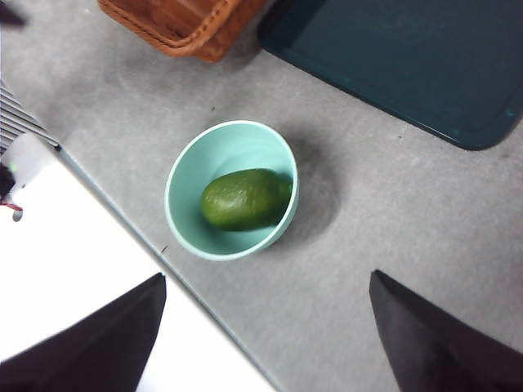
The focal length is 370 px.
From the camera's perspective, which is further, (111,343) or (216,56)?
(216,56)

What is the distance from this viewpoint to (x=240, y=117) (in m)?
0.390

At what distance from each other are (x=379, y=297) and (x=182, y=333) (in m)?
0.274

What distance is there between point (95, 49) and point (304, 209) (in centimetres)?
38.5

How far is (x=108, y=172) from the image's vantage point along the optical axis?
43.5cm

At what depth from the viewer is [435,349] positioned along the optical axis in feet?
0.271

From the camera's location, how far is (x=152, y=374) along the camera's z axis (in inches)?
13.48

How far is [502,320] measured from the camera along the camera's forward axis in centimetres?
25.9

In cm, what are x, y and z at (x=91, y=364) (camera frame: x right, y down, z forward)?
(-3.8, 3.7, 8.0)

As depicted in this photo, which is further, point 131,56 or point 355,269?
point 131,56

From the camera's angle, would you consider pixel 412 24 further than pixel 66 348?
Yes

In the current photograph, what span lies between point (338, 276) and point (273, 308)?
63 millimetres

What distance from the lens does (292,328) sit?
309mm

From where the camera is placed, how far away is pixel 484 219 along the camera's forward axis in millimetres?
281

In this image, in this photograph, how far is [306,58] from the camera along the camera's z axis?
0.376 meters

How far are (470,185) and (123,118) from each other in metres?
0.381

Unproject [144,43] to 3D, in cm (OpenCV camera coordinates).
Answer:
(-15.8, -19.5, 47.7)
